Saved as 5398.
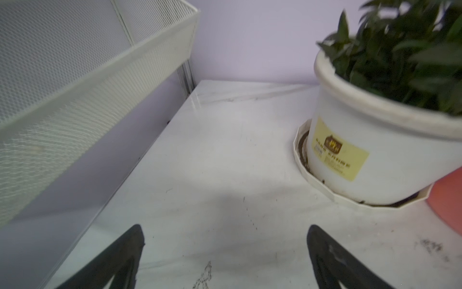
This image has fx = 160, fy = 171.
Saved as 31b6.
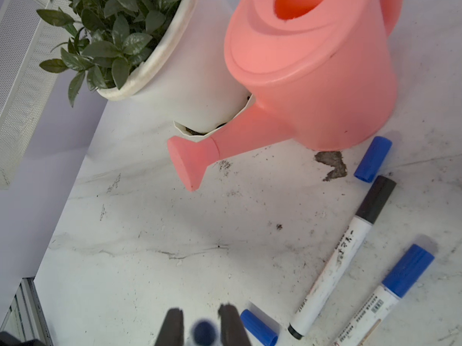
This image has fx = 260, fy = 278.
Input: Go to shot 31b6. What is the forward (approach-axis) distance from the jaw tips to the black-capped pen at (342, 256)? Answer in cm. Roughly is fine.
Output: 9
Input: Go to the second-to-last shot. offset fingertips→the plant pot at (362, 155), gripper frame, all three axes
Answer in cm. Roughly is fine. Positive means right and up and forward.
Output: 13, 1, 7
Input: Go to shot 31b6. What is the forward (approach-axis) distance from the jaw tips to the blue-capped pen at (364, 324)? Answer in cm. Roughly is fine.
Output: 5
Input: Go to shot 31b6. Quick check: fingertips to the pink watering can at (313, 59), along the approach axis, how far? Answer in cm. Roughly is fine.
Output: 9
